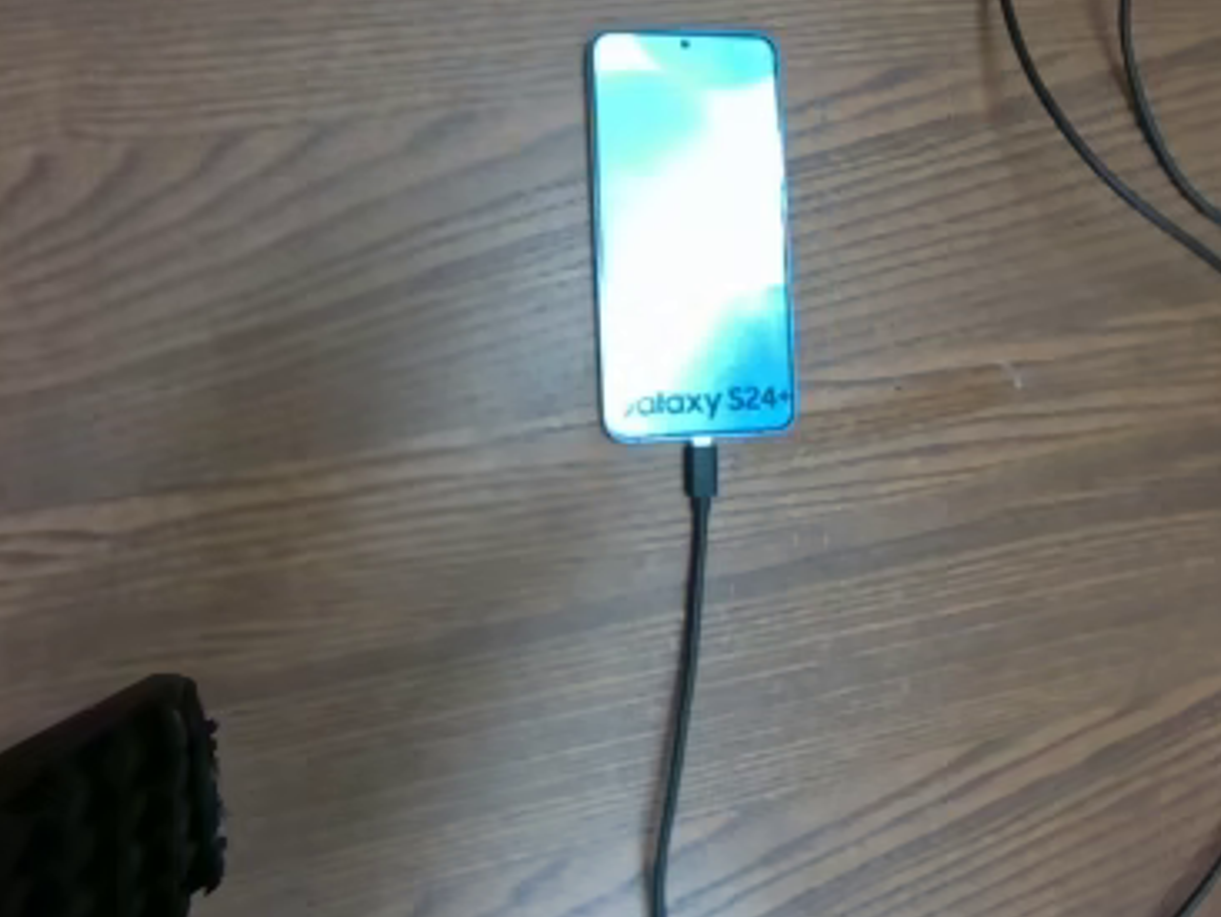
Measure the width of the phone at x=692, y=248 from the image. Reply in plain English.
The phone at x=692, y=248 is approximately 7.5 cm in width.
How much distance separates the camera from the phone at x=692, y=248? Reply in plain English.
The phone at x=692, y=248 has a depth from the camera of 42.0 cm.
